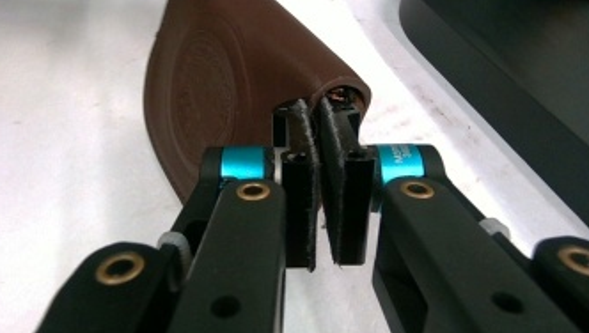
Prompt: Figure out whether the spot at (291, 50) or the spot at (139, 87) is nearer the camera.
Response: The spot at (291, 50).

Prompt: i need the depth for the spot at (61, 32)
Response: Roughly 25.9 cm.

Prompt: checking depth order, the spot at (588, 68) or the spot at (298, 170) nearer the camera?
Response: The spot at (298, 170).

